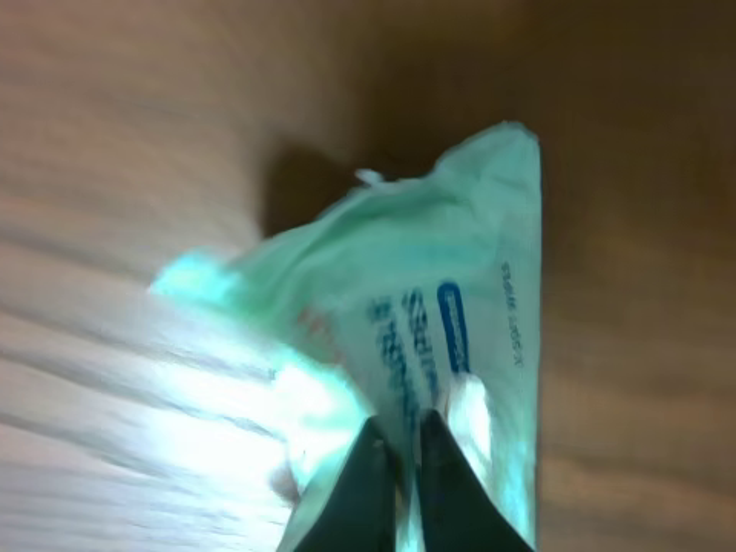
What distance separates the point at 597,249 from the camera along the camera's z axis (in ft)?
0.427

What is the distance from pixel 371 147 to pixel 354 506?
0.085m

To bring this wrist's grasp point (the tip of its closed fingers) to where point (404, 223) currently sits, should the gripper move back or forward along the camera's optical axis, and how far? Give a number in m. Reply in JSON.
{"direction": "forward", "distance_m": 0.023}

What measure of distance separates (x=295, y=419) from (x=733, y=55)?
0.485ft

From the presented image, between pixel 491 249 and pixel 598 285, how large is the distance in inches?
1.36

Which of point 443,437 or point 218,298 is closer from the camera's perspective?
point 443,437

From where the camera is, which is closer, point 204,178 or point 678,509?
point 204,178

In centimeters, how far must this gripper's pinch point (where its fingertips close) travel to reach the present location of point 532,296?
6.1

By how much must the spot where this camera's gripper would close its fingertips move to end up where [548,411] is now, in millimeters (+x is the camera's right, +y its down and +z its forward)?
(48, 5, 46)

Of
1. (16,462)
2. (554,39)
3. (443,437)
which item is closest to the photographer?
(443,437)

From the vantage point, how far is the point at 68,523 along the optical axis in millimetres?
146

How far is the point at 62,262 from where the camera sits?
0.420ft

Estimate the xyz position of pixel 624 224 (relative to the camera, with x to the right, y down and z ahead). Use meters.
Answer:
(0.068, -0.014, 0.129)

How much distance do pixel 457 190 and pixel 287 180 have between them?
0.138ft

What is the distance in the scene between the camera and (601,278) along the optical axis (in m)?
0.132

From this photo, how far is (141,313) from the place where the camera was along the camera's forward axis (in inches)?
5.18

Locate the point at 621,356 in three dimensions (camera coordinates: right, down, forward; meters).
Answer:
(0.072, 0.023, 0.137)

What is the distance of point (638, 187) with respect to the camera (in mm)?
126

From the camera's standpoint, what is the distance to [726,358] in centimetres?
13.8

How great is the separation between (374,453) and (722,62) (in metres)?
0.127

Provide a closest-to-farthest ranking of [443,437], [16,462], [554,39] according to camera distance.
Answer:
[443,437] < [554,39] < [16,462]

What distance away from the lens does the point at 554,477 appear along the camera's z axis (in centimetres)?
14.6

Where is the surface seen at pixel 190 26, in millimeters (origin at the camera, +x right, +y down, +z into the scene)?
(-41, -57, 116)

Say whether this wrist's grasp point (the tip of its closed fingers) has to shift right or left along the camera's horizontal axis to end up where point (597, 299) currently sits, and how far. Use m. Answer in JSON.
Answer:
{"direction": "right", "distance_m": 0.059}

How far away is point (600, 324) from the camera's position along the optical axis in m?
0.135

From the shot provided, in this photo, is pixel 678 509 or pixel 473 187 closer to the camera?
pixel 473 187
